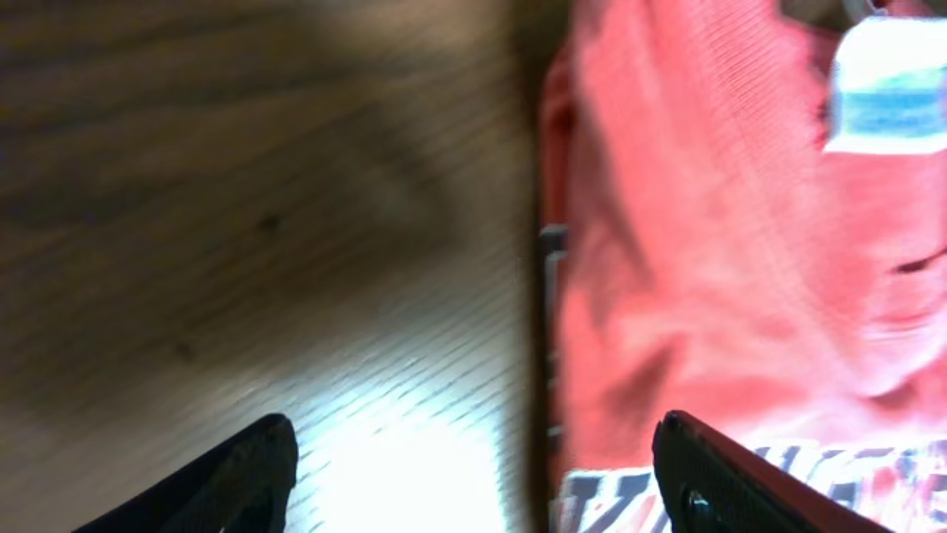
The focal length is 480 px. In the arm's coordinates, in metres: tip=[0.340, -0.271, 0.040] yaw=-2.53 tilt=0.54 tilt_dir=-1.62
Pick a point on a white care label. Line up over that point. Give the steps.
White care label: at (890, 68)
Going straight down, the gripper lands at: (417, 375)
Gap right in the picture ≈ 0.129 m
Gap up in the picture ≈ 0.090 m
Picture right, in the arm's axes = (cos(yaw), sin(yaw)) = (cos(-2.53), sin(-2.53)) = (-0.819, -0.574)
Picture up, in the arm's axes = (-sin(yaw), cos(yaw)) = (0.574, -0.819)
Move = gap right × picture right + gap up × picture up = 0.129 × (-0.819, -0.574) + 0.090 × (0.574, -0.819) = (-0.054, -0.148) m
New position = tip + move = (0.340, -0.271) + (-0.054, -0.148) = (0.286, -0.419) m
Distance to move = √((-0.054)² + (-0.148)²) = 0.158 m
Lined up before moving (within 0.02 m)? 0.158 ≥ 0.02, so no
